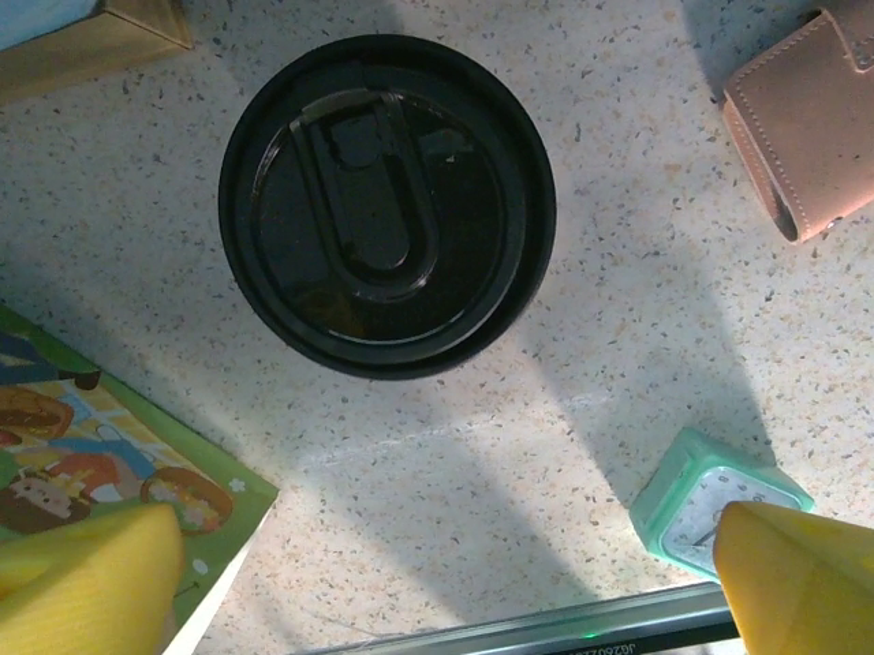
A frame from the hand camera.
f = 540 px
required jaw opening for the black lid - 3.2 in.
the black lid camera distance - 4.9 in.
